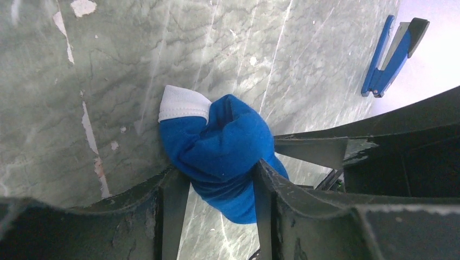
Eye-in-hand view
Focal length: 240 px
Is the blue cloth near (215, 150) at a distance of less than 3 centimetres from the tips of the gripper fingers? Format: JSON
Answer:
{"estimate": false}
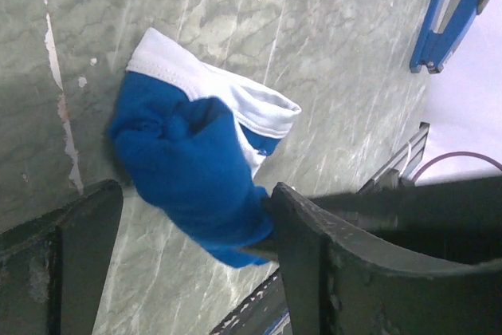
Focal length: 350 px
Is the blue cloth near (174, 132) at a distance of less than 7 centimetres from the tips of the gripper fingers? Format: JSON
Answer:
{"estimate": true}
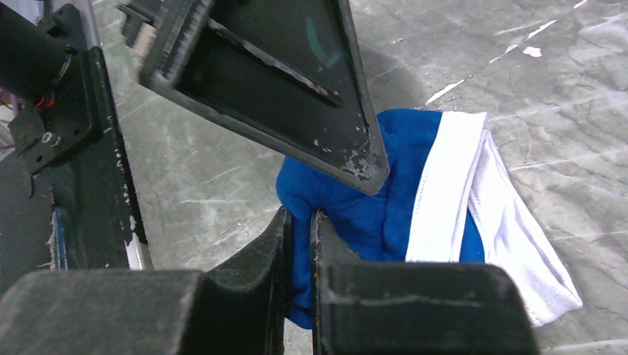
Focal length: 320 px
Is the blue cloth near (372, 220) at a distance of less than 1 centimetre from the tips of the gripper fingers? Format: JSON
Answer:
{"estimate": false}
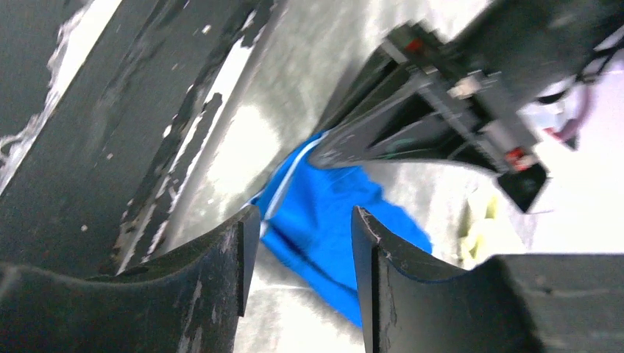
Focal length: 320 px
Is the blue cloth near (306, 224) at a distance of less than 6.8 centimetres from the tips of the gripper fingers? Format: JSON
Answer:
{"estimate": true}
